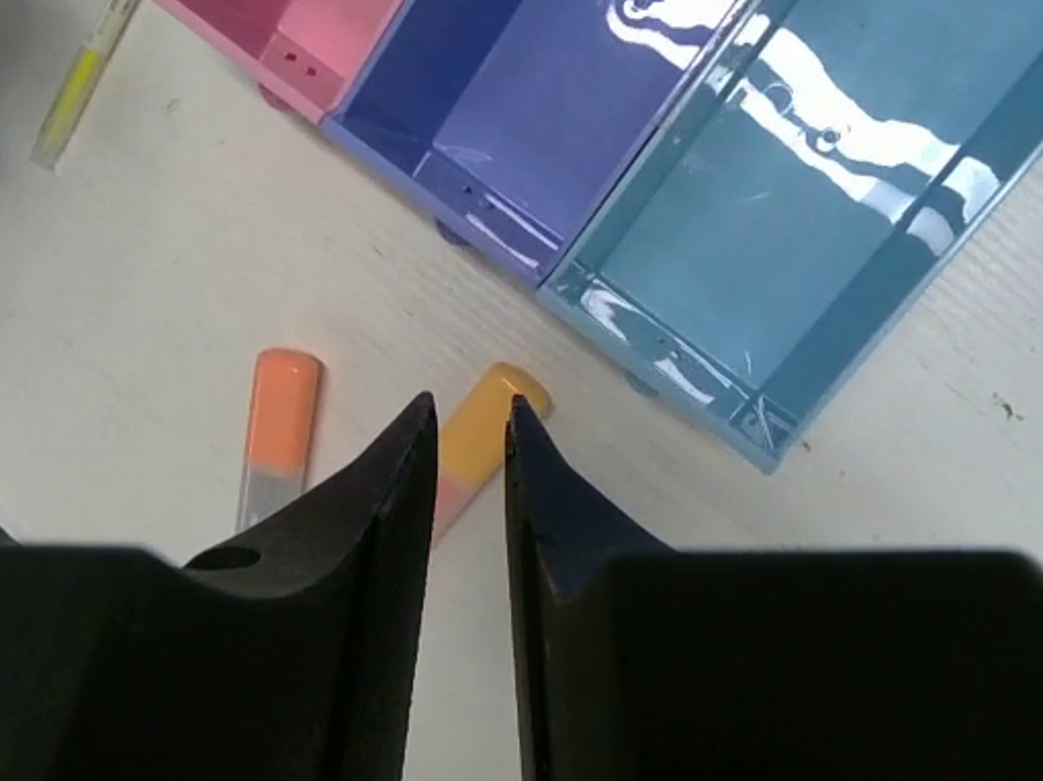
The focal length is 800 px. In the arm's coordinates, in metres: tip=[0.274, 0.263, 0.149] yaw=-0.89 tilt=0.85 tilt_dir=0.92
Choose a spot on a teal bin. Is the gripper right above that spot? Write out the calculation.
Teal bin: pixel (868, 103)
Where the gripper would land: (585, 348)
Error right in the image ≈ 0.088 m
Error up in the image ≈ 0.080 m
Image right, in the arm's axes = (cos(yaw), sin(yaw)) = (cos(-0.89), sin(-0.89)) = (0.629, -0.777)
Image up, in the arm's axes = (-sin(yaw), cos(yaw)) = (0.777, 0.629)
Move = error right × image right + error up × image up = 0.088 × (0.629, -0.777) + 0.080 × (0.777, 0.629) = (0.118, -0.018) m
Goal = tip + move = (0.274, 0.263) + (0.118, -0.018) = (0.392, 0.245) m
Length of the move = √(0.118² + (-0.018)²) = 0.119 m
Lined up (within 0.02 m)? 0.119 ≥ 0.02, so no
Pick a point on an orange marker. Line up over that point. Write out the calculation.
Orange marker: pixel (287, 379)
Where the gripper would land: (585, 348)
Error right in the image ≈ -0.107 m
Error up in the image ≈ -0.014 m
Image right, in the arm's axes = (cos(yaw), sin(yaw)) = (cos(-0.89), sin(-0.89)) = (0.629, -0.777)
Image up, in the arm's axes = (-sin(yaw), cos(yaw)) = (0.777, 0.629)
Move = error right × image right + error up × image up = -0.107 × (0.629, -0.777) + (-0.014) × (0.777, 0.629) = (-0.078, 0.074) m
Goal = tip + move = (0.274, 0.263) + (-0.078, 0.074) = (0.196, 0.337) m
Length of the move = √((-0.078)² + 0.074²) = 0.108 m
Lined up before the move (within 0.02 m)? 0.108 ≥ 0.02, so no
